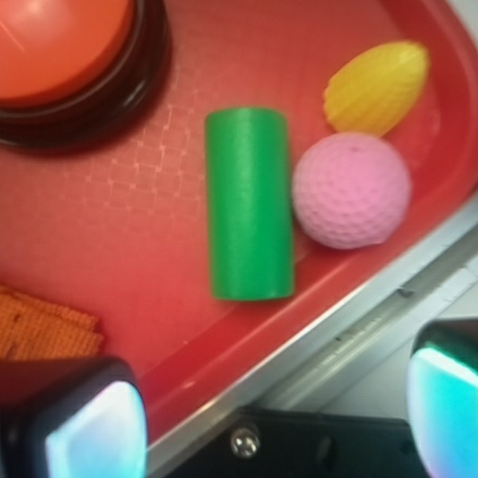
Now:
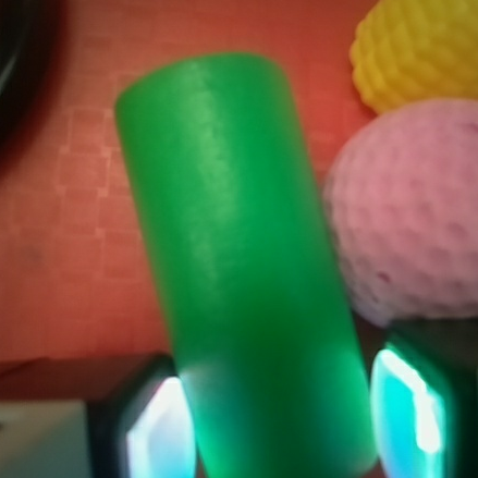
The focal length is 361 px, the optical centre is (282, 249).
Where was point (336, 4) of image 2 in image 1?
[322, 63]
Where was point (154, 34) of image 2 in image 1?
[218, 70]
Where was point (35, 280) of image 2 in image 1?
[144, 192]
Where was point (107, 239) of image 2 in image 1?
[183, 176]
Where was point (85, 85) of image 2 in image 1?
[180, 94]
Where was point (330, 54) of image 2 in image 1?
[313, 92]
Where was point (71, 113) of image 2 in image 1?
[171, 108]
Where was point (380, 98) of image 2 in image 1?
[335, 121]
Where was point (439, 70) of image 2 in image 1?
[360, 112]
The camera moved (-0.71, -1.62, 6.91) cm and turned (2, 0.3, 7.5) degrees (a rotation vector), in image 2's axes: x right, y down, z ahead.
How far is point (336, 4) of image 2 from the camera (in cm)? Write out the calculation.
Match in image 1: (322, 63)
Lens distortion: too large to triangulate
Depth by eye ≈ 8.4 cm
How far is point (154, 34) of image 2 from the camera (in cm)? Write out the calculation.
Match in image 1: (218, 70)
Lens distortion: too large to triangulate
Depth by eye ≈ 7.6 cm
